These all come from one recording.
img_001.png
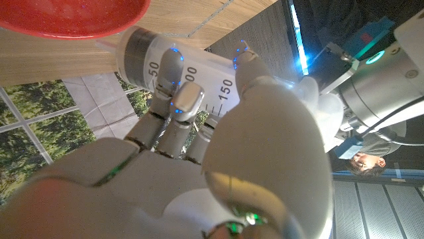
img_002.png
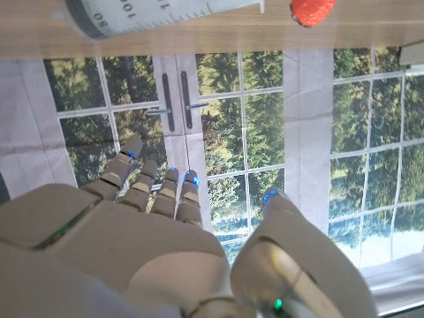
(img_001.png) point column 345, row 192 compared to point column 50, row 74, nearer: point column 50, row 74
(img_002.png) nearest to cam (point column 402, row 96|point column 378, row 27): point column 378, row 27
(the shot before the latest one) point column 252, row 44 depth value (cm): 168.6
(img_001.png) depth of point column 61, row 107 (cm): 43.7
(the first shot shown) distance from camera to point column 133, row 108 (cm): 58.6
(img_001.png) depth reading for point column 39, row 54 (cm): 30.7
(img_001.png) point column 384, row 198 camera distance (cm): 138.3
